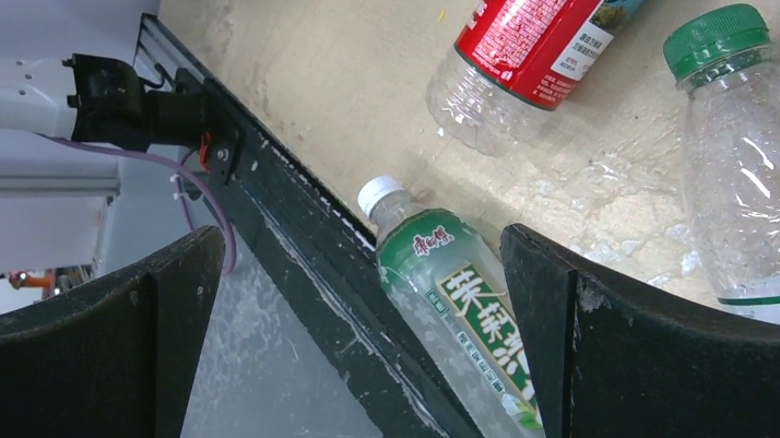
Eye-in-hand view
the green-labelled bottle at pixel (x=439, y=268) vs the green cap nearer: green cap
